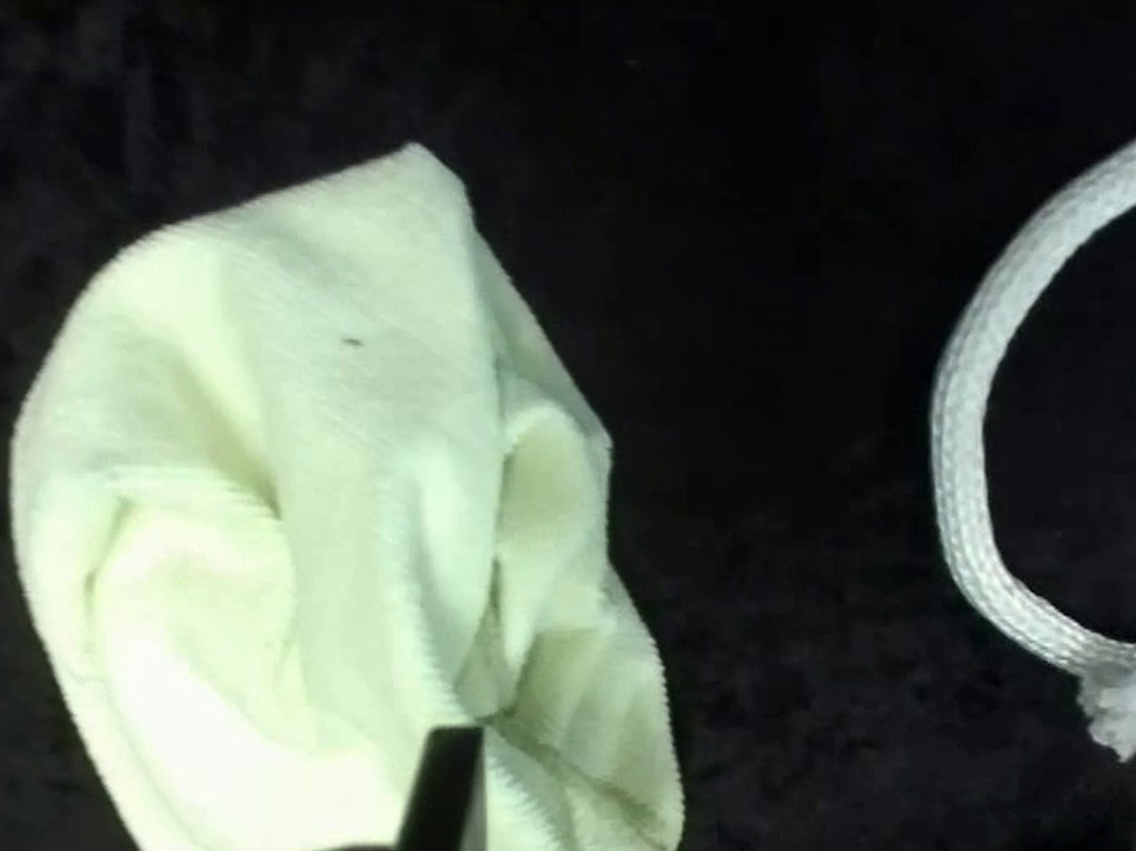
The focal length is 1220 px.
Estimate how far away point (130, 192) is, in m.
0.302
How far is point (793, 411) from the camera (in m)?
0.328
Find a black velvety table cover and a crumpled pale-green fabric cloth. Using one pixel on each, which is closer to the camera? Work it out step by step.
Black velvety table cover: at (799, 409), depth: about 32.8 cm
Crumpled pale-green fabric cloth: at (347, 529), depth: about 26.8 cm
Comparison: 26.8 < 32.8
Closer: crumpled pale-green fabric cloth
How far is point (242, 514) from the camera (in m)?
0.279
